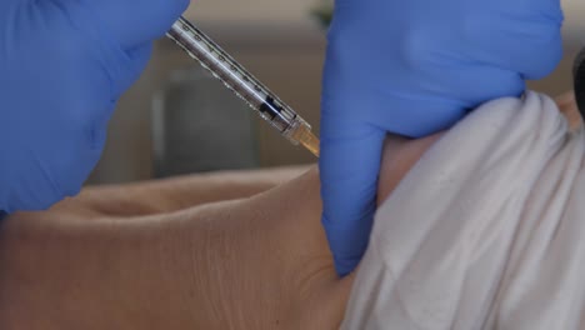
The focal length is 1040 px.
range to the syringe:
316 millimeters
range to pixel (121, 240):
347 millimeters
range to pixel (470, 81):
265 millimeters
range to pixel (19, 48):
277 millimeters
